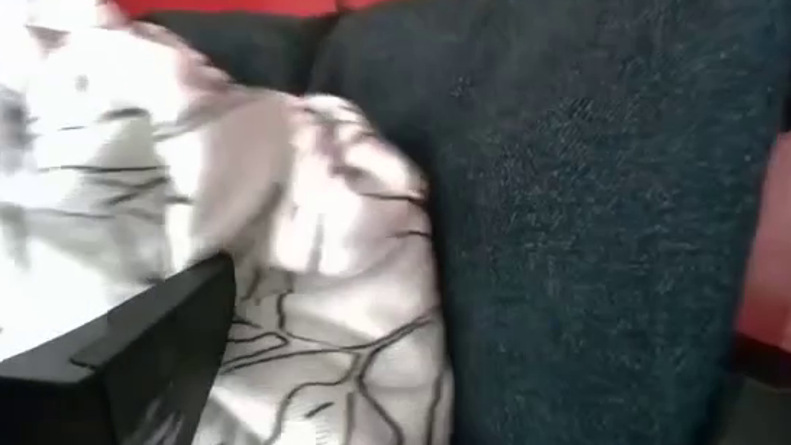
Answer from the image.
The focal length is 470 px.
Operator: If the end effector wanted to touch the white leaf-print cloth located at [9, 125], how should it shift along each of its own axes?
a. 9.1 cm to the left; 3.3 cm down; 1.5 cm forward
b. 9.1 cm to the left; 3.3 cm up; 1.5 cm forward
c. 9.1 cm to the right; 3.3 cm up; 1.5 cm forward
d. 9.1 cm to the right; 3.3 cm down; 1.5 cm forward
Robot: b
